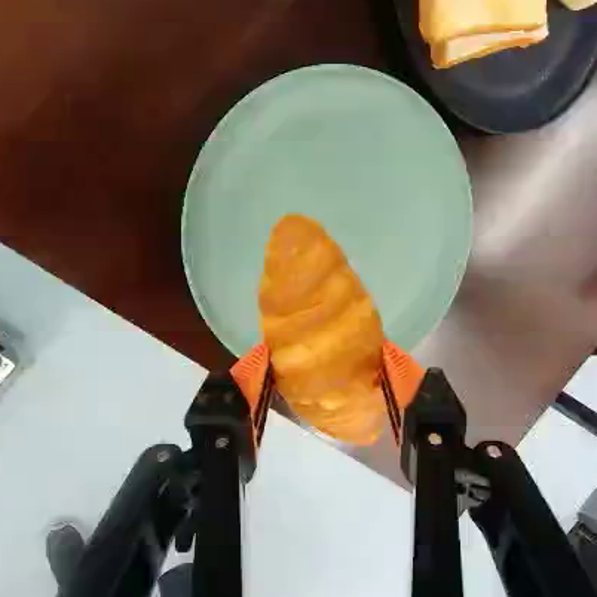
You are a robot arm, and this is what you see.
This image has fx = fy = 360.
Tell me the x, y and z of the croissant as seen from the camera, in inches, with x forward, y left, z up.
(6.5, 0.1, -0.7)

